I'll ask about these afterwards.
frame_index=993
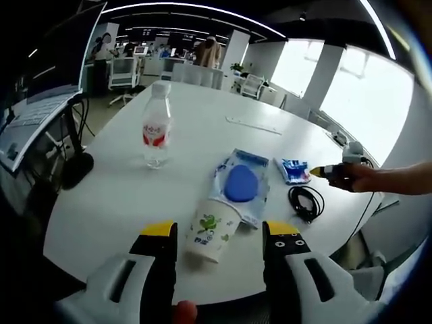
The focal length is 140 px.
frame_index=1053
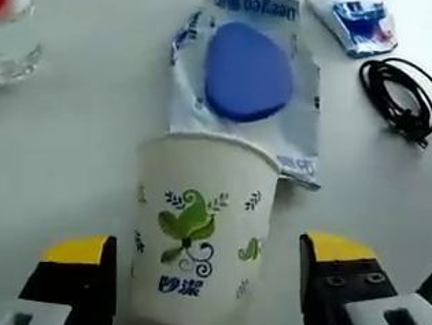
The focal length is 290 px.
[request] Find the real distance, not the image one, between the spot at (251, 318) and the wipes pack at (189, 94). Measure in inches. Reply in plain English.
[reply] In the real scene, the spot at (251, 318) and the wipes pack at (189, 94) are separated by 6.0 in, point to point.
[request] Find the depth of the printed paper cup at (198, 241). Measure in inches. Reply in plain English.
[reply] From the viewpoint of this photo, the printed paper cup at (198, 241) is 4.2 in away.
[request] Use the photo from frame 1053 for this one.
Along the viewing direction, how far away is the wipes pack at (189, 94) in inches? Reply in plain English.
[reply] The wipes pack at (189, 94) has a depth from the camera of 7.8 in.
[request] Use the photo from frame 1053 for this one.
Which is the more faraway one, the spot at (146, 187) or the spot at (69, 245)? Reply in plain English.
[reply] Of the spot at (146, 187) and the spot at (69, 245), the one farther from the camera is the spot at (146, 187).
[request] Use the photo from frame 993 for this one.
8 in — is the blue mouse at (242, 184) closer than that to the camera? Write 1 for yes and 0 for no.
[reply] 0
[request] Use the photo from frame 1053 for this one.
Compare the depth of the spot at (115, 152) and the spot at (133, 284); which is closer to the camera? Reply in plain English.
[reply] Between the spot at (115, 152) and the spot at (133, 284), the lens is nearest to the spot at (133, 284).
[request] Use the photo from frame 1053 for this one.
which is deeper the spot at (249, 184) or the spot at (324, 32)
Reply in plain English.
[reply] Given the spot at (249, 184) and the spot at (324, 32), the farther one from the lens is the spot at (324, 32).
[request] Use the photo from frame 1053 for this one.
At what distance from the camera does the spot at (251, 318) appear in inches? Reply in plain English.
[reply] The spot at (251, 318) lies at roughly 5.9 in from the camera.
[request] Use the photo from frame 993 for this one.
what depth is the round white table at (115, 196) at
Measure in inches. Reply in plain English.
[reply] The camera sees the round white table at (115, 196) at a depth of 7.9 in.
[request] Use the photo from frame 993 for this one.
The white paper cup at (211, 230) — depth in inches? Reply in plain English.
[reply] Along the camera's viewing axis, the white paper cup at (211, 230) is 6.4 in out.
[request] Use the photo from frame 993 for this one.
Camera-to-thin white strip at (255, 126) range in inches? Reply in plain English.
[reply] The thin white strip at (255, 126) sits 24.6 in from the camera.
